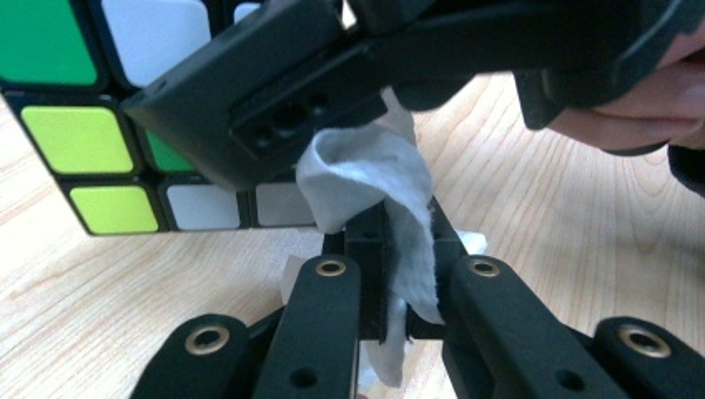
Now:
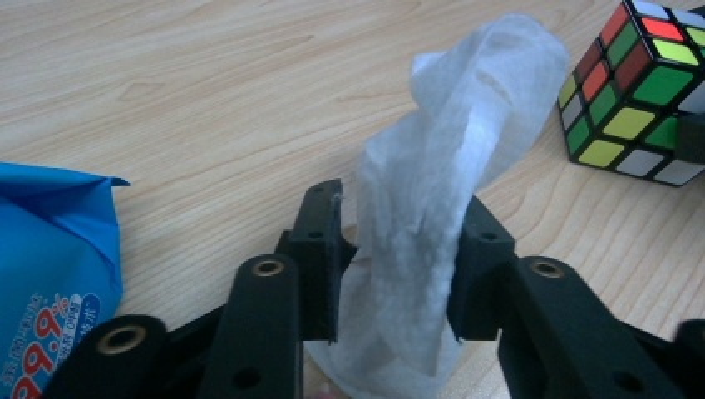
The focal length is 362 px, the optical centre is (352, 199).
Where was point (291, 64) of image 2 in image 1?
out of view
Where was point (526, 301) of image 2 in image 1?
on the gripper
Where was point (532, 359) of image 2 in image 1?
on the gripper
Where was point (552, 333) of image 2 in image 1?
on the gripper
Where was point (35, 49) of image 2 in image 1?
out of view
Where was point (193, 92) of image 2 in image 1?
out of view
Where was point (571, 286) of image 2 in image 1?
on the gripper
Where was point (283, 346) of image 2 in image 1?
on the gripper
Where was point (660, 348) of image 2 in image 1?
on the gripper
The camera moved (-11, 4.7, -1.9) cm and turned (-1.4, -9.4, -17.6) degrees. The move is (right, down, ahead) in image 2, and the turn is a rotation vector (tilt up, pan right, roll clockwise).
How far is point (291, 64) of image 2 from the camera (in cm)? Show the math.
Same point in image 1: out of view, so can't triangulate
Depth ≈ 20.1 cm
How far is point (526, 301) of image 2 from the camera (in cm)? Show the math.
Same point in image 1: it moves with the camera, so can't triangulate
Depth ≈ 6.3 cm
